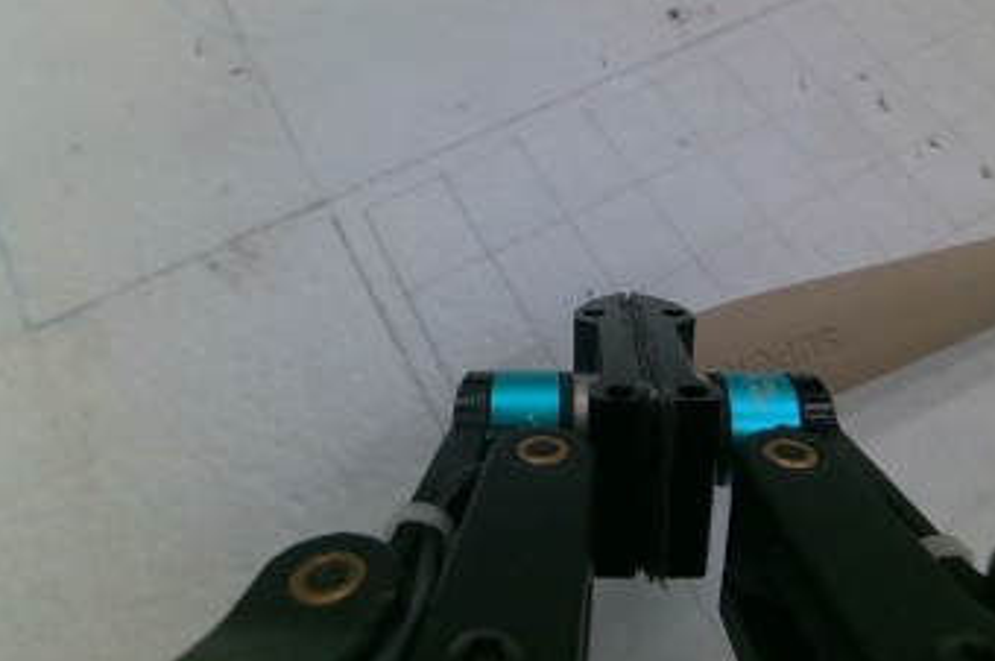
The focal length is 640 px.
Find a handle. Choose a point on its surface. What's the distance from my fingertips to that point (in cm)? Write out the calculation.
Where the fingertips would meet: at (622, 360), depth ~ 11.4 cm
Handle: at (940, 282), depth ~ 13.2 cm
Ahead = object depth - fingertip depth = 13.2 - 11.4 = 1.8 cm
Right of the fingertips ~ 6.8 cm
Down from the fingertips ~ -1.5 cm
Straight-line distance = sqrt(ahead**2 + right**2 + down**2) = sqrt(1.8**2 + 6.8**2 + (-1.5)**2) = 7.2 cm
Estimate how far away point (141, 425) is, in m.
0.124
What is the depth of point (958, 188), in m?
0.154
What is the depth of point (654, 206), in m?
0.149
